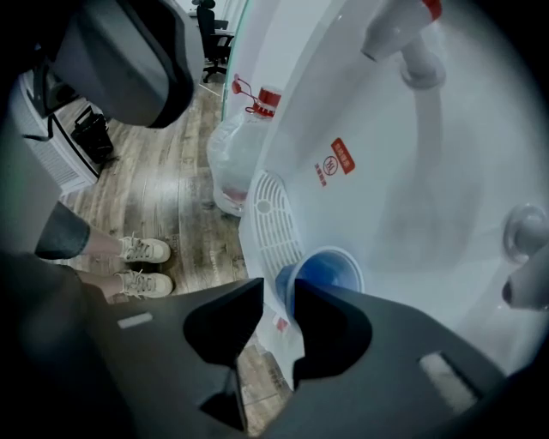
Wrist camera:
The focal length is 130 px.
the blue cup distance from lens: 12 cm
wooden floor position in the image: (164, 189)
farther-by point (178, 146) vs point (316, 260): 52 cm
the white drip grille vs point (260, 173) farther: point (260, 173)
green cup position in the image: no green cup in view
